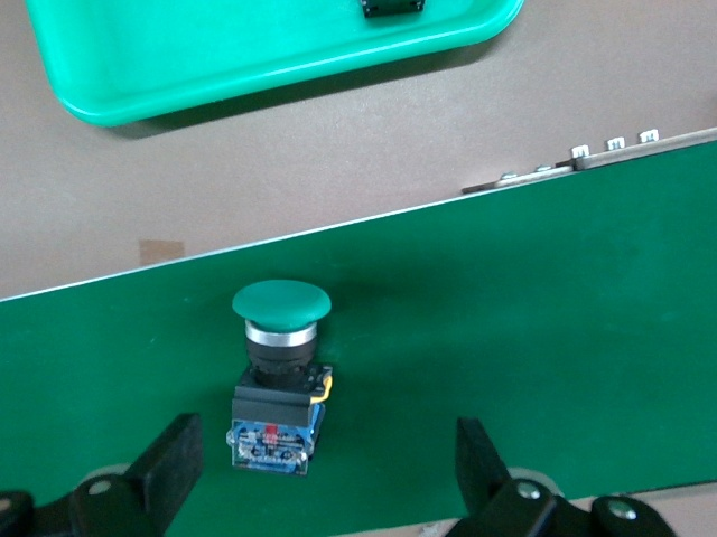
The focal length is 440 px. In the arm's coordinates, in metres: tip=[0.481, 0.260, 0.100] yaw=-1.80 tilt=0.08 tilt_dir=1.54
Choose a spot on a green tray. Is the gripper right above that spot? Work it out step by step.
Green tray: pixel (224, 68)
Where the gripper would land: (343, 389)
Offset right in the image ≈ -0.072 m
Offset up in the image ≈ 0.163 m
Image right, in the arm's axes = (cos(yaw), sin(yaw)) = (cos(-1.80), sin(-1.80)) = (-0.227, -0.974)
Image up, in the arm's axes = (-sin(yaw), cos(yaw)) = (0.974, -0.227)
Move = offset right · image right + offset up · image up = -0.072 · (-0.227, -0.974) + 0.163 · (0.974, -0.227) = (0.175, 0.033) m
New position = tip + move = (0.481, 0.260) + (0.175, 0.033) = (0.656, 0.293) m
Length of the move = √(0.175² + 0.033²) = 0.178 m
Lined up (within 0.02 m)? 0.178 ≥ 0.02, so no
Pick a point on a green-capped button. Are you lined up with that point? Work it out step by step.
Green-capped button: pixel (279, 370)
Where the gripper would land: (343, 389)
Offset right in the image ≈ -0.022 m
Offset up in the image ≈ 0.019 m
Image right, in the arm's axes = (cos(yaw), sin(yaw)) = (cos(-1.80), sin(-1.80)) = (-0.227, -0.974)
Image up, in the arm's axes = (-sin(yaw), cos(yaw)) = (0.974, -0.227)
Move = offset right · image right + offset up · image up = -0.022 · (-0.227, -0.974) + 0.019 · (0.974, -0.227) = (0.024, 0.017) m
New position = tip + move = (0.481, 0.260) + (0.024, 0.017) = (0.505, 0.277) m
Length of the move = √(0.024² + 0.017²) = 0.029 m
Lined up (within 0.02 m)? 0.029 ≥ 0.02, so no
